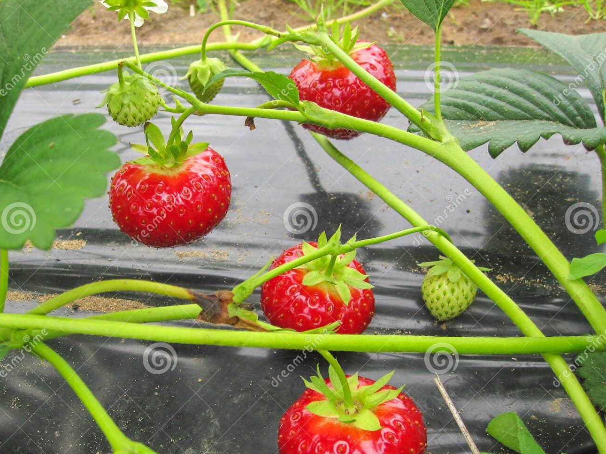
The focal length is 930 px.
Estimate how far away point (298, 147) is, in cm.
39.0
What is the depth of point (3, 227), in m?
0.204
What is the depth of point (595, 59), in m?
0.291
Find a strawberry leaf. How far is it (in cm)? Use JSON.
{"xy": [36, 185], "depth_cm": 21.0}
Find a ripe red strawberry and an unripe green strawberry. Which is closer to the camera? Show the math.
Ripe red strawberry: pixel (353, 441), depth: about 23.8 cm
Unripe green strawberry: pixel (447, 289), depth: about 30.0 cm
Comparison: 23.8 < 30.0
Closer: ripe red strawberry
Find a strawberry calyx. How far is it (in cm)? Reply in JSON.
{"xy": [350, 401], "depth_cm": 24.0}
